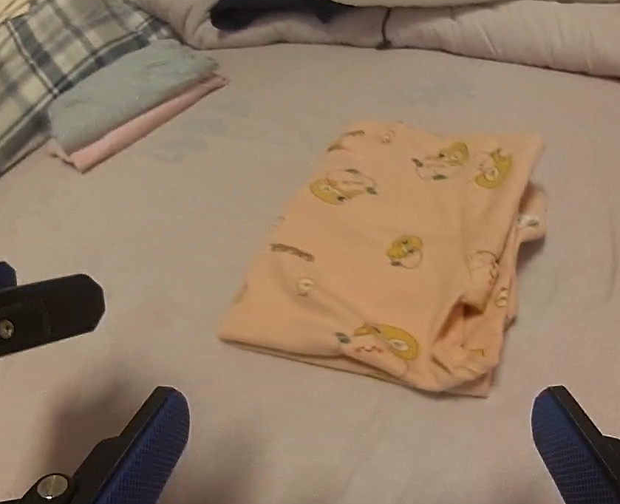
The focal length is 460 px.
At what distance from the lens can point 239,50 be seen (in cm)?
72.1

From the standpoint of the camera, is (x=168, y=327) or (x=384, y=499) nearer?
(x=384, y=499)

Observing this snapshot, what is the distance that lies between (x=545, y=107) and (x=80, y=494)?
1.539 ft

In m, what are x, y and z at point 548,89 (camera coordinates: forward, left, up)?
(0.422, -0.252, 0.179)

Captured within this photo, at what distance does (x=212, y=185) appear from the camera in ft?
1.37

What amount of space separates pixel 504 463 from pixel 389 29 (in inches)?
22.11

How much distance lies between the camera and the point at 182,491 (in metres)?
0.21

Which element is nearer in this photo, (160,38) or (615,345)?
(615,345)

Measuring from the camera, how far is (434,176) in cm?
31.6

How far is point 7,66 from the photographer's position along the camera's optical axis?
23.65 inches

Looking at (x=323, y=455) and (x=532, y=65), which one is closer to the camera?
(x=323, y=455)

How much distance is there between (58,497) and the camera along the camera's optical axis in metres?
0.07

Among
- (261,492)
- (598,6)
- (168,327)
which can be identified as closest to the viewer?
(261,492)

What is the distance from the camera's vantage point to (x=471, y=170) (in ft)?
0.96

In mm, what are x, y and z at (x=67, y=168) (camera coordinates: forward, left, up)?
(549, 330, 113)

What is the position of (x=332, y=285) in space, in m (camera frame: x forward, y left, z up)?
(0.268, -0.013, -0.020)

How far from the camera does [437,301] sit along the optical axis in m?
0.24

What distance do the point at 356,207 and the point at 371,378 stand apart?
0.412 feet

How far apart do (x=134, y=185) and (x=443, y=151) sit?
317 mm

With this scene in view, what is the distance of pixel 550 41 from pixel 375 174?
12.23 inches

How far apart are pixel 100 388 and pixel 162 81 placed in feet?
1.39

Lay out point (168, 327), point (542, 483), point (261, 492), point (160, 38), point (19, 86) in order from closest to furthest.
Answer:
point (542, 483) → point (261, 492) → point (168, 327) → point (19, 86) → point (160, 38)

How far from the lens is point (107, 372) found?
11.11 inches
